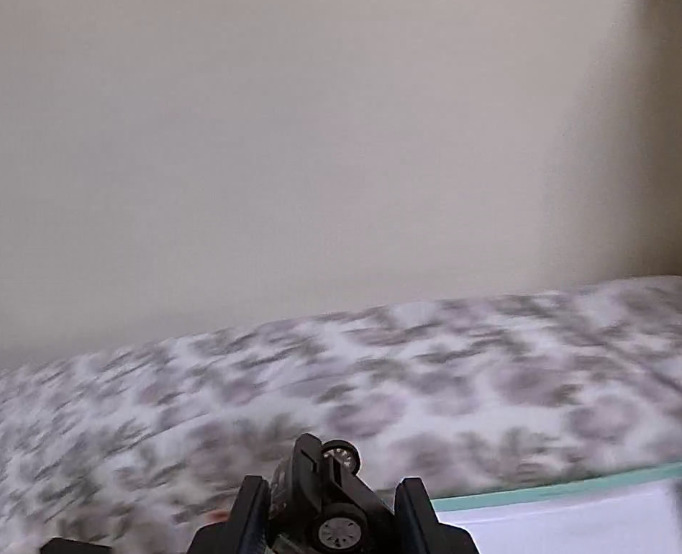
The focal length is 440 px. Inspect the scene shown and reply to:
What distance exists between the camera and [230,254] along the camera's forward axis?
0.522m

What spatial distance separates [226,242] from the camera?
51.5cm

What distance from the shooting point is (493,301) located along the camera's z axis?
0.467 metres

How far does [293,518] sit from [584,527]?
260 millimetres

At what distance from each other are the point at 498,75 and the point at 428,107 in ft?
0.255

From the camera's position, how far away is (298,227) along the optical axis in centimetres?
49.4

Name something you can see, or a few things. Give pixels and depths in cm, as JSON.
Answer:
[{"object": "teal-edged white box", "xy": [565, 528], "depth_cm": 24.3}, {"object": "small black toy car", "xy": [334, 535], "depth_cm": 9.0}, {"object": "cream wall", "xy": [248, 118], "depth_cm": 43.6}]

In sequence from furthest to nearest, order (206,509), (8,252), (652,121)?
(8,252) > (652,121) > (206,509)

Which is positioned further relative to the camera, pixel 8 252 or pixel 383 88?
pixel 8 252

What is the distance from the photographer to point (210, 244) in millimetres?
519

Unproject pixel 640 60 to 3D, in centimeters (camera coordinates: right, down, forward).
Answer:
(29.6, -24.0, 33.5)

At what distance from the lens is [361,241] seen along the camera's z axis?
491mm

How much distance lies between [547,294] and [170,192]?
17.38 inches

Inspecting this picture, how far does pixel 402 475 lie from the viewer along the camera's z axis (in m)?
0.321

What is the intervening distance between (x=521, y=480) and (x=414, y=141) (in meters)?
0.325

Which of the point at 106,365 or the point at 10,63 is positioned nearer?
the point at 10,63

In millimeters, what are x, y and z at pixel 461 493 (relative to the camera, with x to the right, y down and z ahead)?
(93, 158, 295)

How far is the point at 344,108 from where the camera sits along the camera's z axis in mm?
420
